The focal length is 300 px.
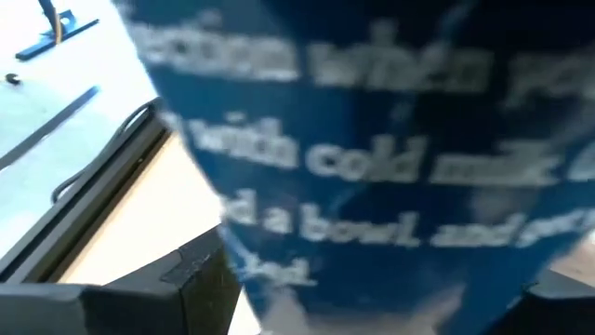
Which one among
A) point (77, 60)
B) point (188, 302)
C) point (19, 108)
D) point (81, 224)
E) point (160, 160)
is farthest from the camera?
point (77, 60)

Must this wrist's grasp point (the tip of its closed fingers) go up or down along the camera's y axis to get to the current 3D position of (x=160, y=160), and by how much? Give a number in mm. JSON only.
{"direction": "up", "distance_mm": 27}

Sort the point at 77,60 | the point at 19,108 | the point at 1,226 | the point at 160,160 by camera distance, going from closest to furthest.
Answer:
the point at 160,160 < the point at 1,226 < the point at 19,108 < the point at 77,60

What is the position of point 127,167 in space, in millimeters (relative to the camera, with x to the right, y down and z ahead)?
(-126, -2, 219)

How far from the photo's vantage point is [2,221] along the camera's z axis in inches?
42.96

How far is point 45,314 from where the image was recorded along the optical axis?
0.036 m

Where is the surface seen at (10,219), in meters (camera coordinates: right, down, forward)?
(-1.069, 0.179, 1.100)

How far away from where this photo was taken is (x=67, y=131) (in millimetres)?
1460

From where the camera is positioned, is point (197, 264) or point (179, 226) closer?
point (197, 264)

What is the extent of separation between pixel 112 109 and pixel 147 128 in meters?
1.657

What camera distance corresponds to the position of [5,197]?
3.819ft

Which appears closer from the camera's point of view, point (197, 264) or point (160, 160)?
point (197, 264)

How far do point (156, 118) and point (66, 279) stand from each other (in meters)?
0.138

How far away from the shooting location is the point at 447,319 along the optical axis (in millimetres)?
66

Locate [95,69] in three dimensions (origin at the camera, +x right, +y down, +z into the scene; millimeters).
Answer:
(-1294, -639, 1879)

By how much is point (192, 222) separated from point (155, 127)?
0.099m

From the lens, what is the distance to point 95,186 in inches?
7.94

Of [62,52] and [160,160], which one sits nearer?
[160,160]

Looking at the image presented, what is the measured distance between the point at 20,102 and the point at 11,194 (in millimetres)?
714

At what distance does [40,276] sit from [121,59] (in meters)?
2.262

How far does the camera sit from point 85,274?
171mm

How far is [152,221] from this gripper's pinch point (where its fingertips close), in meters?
0.140

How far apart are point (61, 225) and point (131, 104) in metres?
1.715

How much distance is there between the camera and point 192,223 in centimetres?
20.0

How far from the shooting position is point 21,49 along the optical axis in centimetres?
196.5

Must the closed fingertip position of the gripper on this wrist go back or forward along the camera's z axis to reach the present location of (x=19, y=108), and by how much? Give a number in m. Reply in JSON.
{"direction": "forward", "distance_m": 1.452}

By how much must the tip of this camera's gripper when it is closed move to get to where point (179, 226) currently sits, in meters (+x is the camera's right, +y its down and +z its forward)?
(-0.090, 0.018, 0.088)
